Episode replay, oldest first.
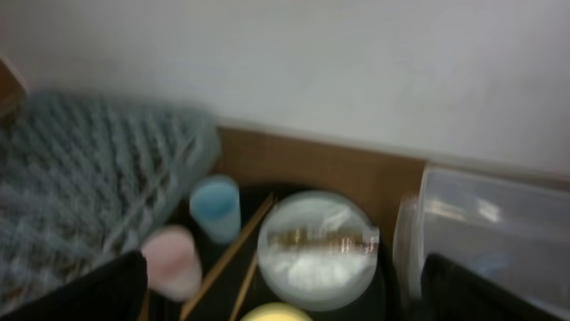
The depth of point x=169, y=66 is 0.657 m.
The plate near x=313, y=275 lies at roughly 0.440 m from the camera.
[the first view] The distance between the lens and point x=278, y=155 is 0.633 m.
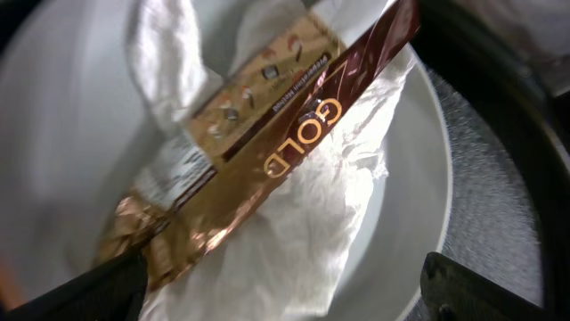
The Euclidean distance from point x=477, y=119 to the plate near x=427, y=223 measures 0.051 m.
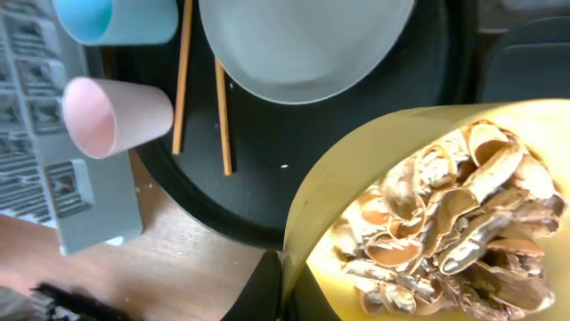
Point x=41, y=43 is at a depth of 0.301 m.
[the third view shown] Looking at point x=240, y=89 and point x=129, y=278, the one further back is point x=129, y=278.
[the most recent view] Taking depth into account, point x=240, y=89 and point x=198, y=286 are 0.278 m apart.
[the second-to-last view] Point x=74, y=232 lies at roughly 0.135 m from the camera.
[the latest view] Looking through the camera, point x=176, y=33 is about 0.310 m away.
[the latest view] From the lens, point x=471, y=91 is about 0.209 m away.
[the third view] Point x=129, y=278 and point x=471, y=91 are 0.522 m apart.
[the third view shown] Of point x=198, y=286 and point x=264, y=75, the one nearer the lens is point x=264, y=75.
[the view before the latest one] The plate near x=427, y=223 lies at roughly 0.127 m from the camera.
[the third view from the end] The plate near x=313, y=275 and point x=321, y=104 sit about 0.334 m from each other.
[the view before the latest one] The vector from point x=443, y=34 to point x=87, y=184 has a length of 0.164 m.
